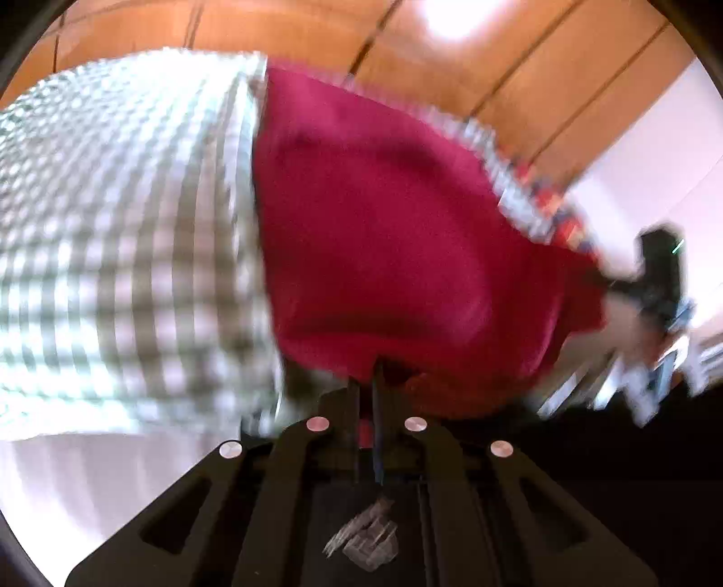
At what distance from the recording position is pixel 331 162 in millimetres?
254

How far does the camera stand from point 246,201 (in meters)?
0.192

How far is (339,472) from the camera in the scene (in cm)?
6.6

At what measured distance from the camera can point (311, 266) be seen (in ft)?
0.637

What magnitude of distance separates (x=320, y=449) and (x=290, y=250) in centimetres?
15.0

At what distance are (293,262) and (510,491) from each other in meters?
0.180

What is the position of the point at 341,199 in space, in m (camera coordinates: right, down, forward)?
(-0.016, -0.092, 0.235)

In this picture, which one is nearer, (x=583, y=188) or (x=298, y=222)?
(x=298, y=222)

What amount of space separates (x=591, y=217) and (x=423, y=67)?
102.1 cm

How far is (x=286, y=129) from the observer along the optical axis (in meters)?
0.248

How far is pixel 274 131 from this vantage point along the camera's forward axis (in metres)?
0.243

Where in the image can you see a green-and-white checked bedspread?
[118, 235]

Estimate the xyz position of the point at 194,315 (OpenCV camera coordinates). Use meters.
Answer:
(-0.095, 0.007, 0.139)

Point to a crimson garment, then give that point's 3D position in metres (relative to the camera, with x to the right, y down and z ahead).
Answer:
(384, 235), at (0.021, -0.058, 0.234)

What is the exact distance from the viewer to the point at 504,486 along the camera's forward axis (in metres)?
0.052

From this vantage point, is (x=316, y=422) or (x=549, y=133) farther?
(x=549, y=133)

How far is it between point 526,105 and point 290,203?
896 mm

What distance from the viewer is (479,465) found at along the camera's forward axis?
0.065 metres

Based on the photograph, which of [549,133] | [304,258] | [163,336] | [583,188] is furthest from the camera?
[583,188]
